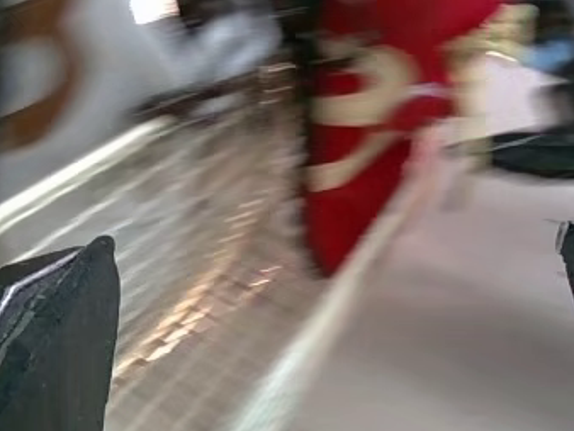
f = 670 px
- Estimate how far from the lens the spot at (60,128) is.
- about 19.0 centimetres
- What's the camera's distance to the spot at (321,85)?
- about 24.6 centimetres
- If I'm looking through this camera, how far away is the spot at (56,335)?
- about 7.3 centimetres
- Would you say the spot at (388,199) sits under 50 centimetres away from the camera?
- yes
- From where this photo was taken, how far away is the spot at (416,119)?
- about 24.8 centimetres
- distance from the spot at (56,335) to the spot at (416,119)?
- about 19.6 centimetres
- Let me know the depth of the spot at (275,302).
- about 31.6 centimetres
